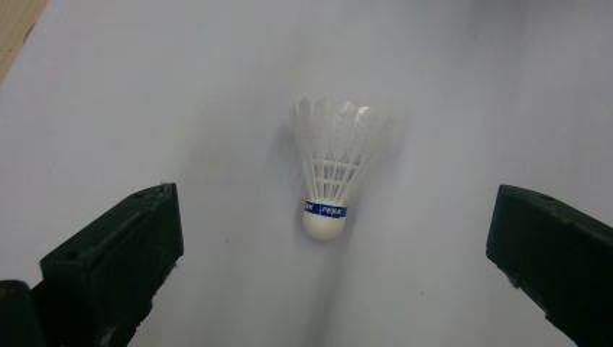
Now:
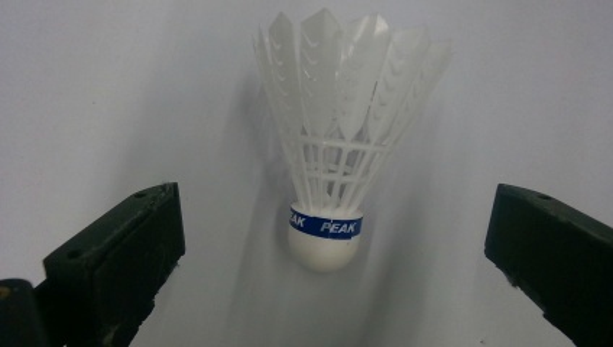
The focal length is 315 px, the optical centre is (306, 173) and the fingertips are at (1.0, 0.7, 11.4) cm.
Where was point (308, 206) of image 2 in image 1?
[315, 198]
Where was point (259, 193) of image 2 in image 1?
[285, 196]
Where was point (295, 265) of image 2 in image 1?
[305, 237]
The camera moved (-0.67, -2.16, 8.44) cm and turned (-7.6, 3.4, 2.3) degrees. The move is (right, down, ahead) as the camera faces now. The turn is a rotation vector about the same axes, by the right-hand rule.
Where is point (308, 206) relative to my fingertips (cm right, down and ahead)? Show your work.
Match in image 1: (315, 198)
Lens distortion: small
Without the rotation = (315, 198) rotated by (7.6, -3.4, -2.3) degrees = (296, 156)
Shift in y = 156 - 206 = -50 px
Pixels from centre = 156 - 173 = -17 px
Depth = (focal length × move down - pixels from centre × move ahead) / shift = (315 × (-2.16) - (-17) × 8.44) / (-50) = (-680.4 - (-143.48)) / (-50) = -536.92 / (-50) = 10.7 cm
Right of the camera = (x - centre x) × depth / focal length = (308 - 306) × 10.7 / 315 = 0.1 cm
Down from the camera = (y - centre y) × depth / focal length = (206 - 173) × 10.7 / 315 = 1.1 cm
Offset = (right, down, depth) - fingertips = (0.1, 1.1, 10.7) - (1.0, 0.7, 11.4) = (-0.9, 0.4, -0.7) cm
Is that point where the fingertips would close? yes
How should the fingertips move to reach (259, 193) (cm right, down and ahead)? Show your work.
Match in image 1: (285, 196)
Lens distortion: small
Without the rotation = (285, 196) rotated by (7.6, -3.4, -2.3) degrees = (266, 155)
Shift in y = 155 - 193 = -38 px
Pixels from centre = 155 - 173 = -18 px
Depth = (focal length × move down - pixels from centre × move ahead) / shift = (315 × (-2.16) - (-18) × 8.44) / (-38) = (-680.4 - (-151.92)) / (-38) = -528.48 / (-38) = 13.9 cm
Right of the camera = (x - centre x) × depth / focal length = (259 - 306) × 13.9 / 315 = -2.1 cm
Down from the camera = (y - centre y) × depth / focal length = (193 - 173) × 13.9 / 315 = 0.9 cm
Offset = (right, down, depth) - fingertips = (-2.1, 0.9, 13.9) - (1.0, 0.7, 11.4) = (-3.1, 0.2, 2.5) cm
Is that point where the fingertips would close? no
